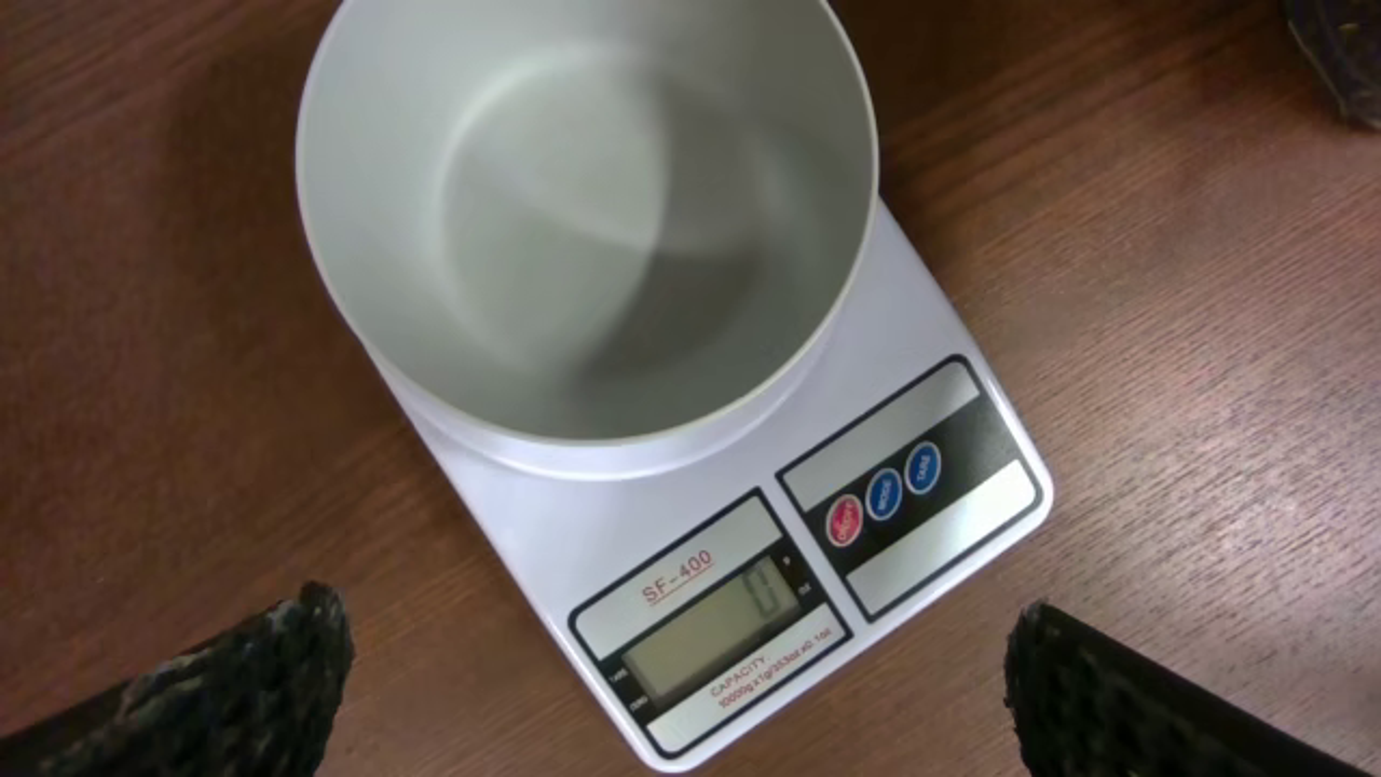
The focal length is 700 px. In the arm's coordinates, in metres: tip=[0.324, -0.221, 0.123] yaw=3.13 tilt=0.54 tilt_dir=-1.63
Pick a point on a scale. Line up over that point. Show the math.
Scale: at (717, 575)
Where the gripper would land: (675, 536)
Gap right in the picture ≈ 0.012 m
Gap up in the picture ≈ -0.011 m
Picture right, in the arm's axes = (cos(yaw), sin(yaw)) = (cos(3.13), sin(3.13)) = (-1.000, 0.012)
Picture up, in the arm's axes = (-sin(yaw), cos(yaw)) = (-0.012, -1.000)
Move = gap right × picture right + gap up × picture up = 0.012 × (-1.000, 0.012) + (-0.011) × (-0.012, -1.000) = (-0.012, 0.011) m
Goal = tip + move = (0.324, -0.221) + (-0.012, 0.011) = (0.312, -0.210) m
Distance to move = √((-0.012)² + 0.011²) = 0.016 m
Lined up before moving (within 0.02 m)? 0.016 < 0.02, so yes
